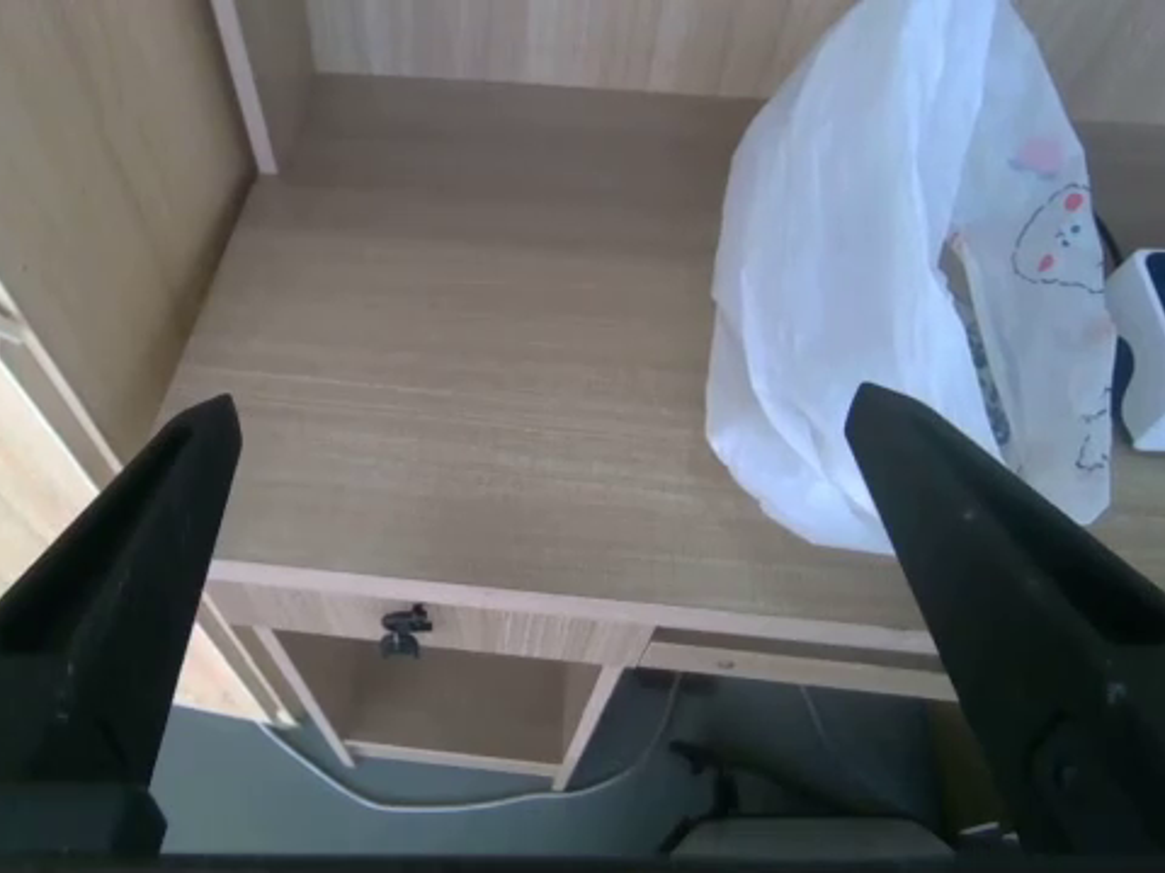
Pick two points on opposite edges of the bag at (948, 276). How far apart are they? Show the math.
Real span ≈ 22.6 cm
Endpoints: (714, 276), (1100, 276)
Apparent span = 1100 - 714 = 386 px
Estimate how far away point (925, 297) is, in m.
0.341
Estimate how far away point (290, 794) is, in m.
1.024
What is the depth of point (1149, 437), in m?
0.459
